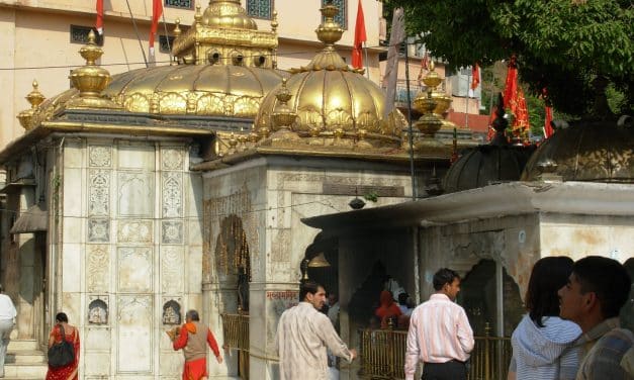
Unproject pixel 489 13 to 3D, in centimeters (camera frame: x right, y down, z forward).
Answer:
(188, -192, 1404)

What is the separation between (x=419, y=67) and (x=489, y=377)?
31.2 metres

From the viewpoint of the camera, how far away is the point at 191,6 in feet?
118

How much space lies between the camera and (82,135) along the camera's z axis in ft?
70.4

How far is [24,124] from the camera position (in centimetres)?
2628

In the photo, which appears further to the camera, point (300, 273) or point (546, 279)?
point (300, 273)

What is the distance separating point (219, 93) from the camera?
2327 cm

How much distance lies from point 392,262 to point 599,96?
147 inches

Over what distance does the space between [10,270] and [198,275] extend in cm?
611

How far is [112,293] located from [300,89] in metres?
4.74

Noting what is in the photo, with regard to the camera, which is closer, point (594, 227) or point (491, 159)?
point (594, 227)

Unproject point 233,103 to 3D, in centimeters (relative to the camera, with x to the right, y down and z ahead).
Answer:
(-151, -155, 2317)

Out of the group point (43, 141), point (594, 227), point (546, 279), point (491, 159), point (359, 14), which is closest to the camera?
point (546, 279)

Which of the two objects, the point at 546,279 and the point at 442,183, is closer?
the point at 546,279

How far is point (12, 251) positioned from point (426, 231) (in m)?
13.6

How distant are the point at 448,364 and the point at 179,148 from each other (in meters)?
12.9

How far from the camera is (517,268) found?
12562 mm

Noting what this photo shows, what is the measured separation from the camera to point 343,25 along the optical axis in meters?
37.5

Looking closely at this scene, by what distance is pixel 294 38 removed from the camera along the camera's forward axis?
37.5 meters

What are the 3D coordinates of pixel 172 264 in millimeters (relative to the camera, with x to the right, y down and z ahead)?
(-2482, 1275, 22172)

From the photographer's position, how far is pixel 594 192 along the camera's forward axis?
470 inches

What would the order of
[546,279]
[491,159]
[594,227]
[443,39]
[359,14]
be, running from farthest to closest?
[359,14] > [491,159] > [443,39] > [594,227] > [546,279]

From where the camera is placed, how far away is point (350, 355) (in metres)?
11.0
